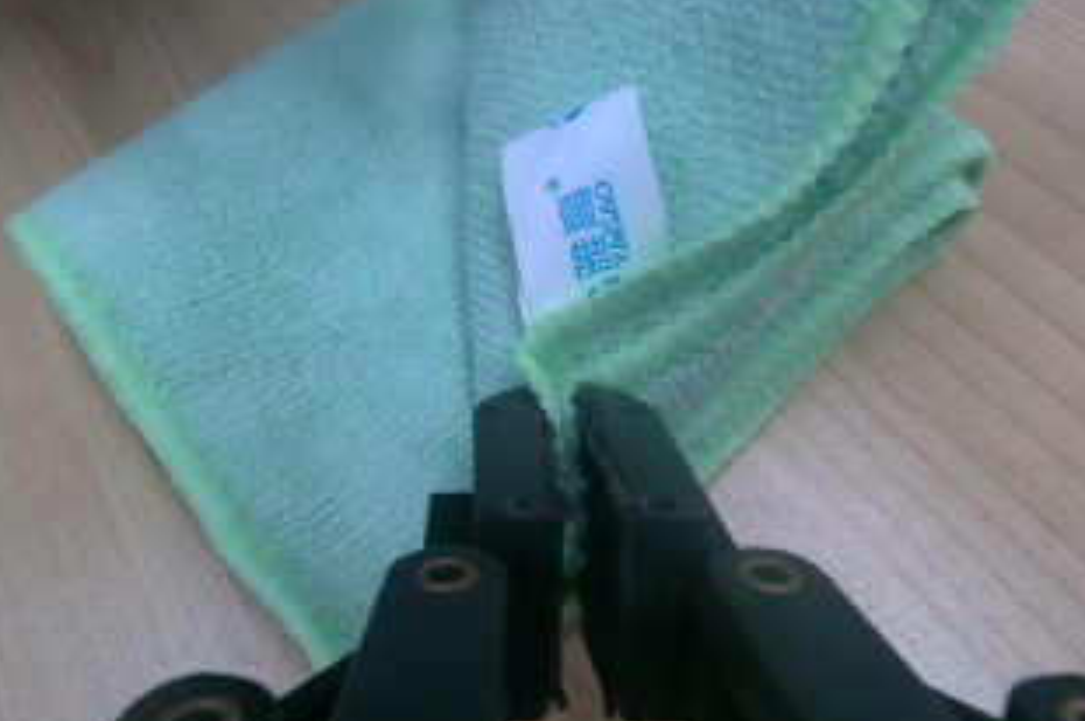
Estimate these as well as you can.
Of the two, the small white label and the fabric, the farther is the fabric.
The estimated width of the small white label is 0.8 inches.
